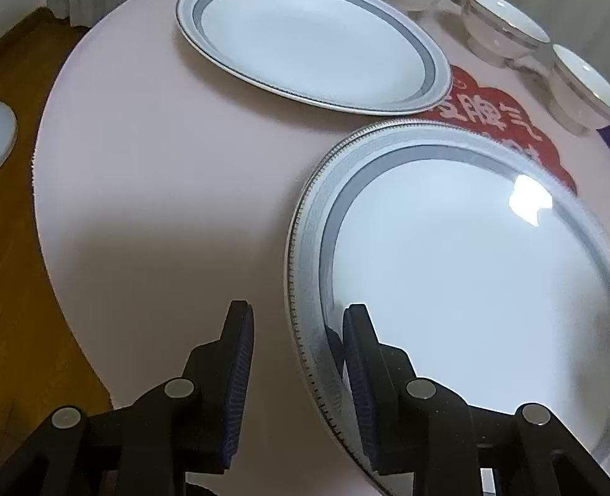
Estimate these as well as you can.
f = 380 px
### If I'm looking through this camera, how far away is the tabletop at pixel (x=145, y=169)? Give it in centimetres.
20.7

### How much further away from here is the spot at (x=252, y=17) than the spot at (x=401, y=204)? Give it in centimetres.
11.5

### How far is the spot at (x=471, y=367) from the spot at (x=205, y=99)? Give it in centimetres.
23.2

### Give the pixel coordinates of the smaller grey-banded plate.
(x=312, y=45)

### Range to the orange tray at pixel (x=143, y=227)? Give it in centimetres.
Can't see any orange tray

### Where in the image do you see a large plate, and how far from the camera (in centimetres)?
(x=468, y=281), 17.9 centimeters

